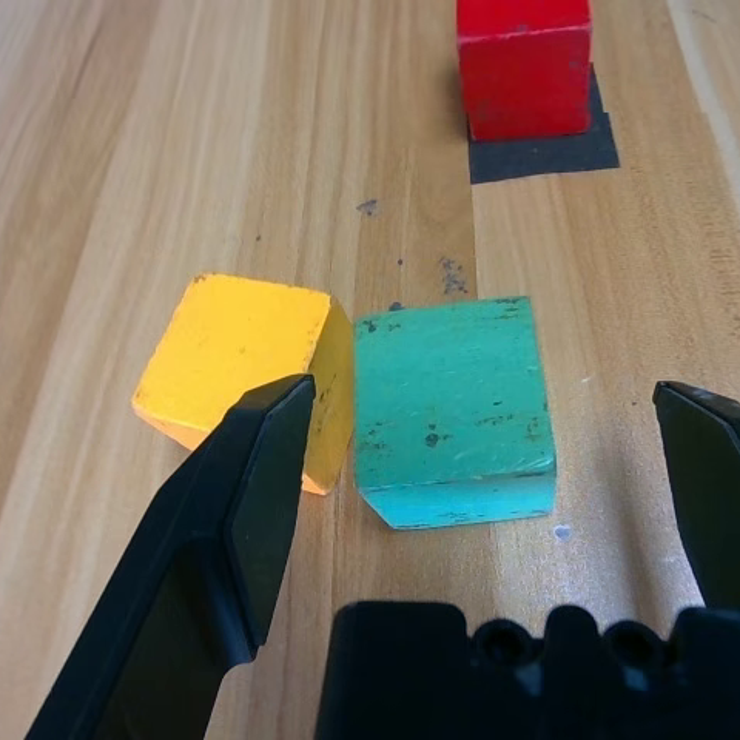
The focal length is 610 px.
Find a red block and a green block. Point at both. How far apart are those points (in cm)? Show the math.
Red block: pixel (523, 47), depth ≈ 18.7 cm
Green block: pixel (454, 427), depth ≈ 12.6 cm
Gap across the image ≈ 11.4 cm
Depth gap = 18.7 - 12.6 = 6.1 cm
Total distance = √(gap across the image² + depth gap²) = √(11.4² + 6.1²) = 12.9 cm
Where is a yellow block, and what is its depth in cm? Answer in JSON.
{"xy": [238, 335], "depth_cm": 14.4}
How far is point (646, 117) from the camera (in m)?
0.215
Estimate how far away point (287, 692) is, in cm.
14.5
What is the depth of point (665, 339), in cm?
17.4
